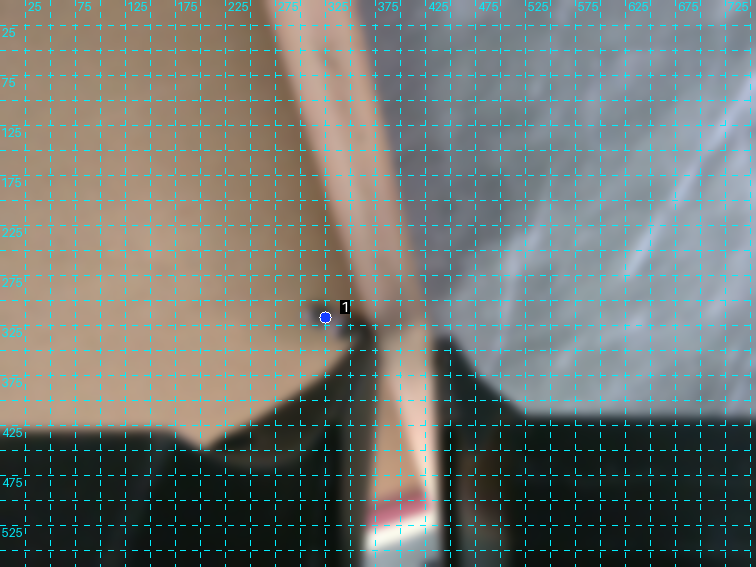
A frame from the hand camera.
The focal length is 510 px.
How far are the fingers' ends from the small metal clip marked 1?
Around 26 mm
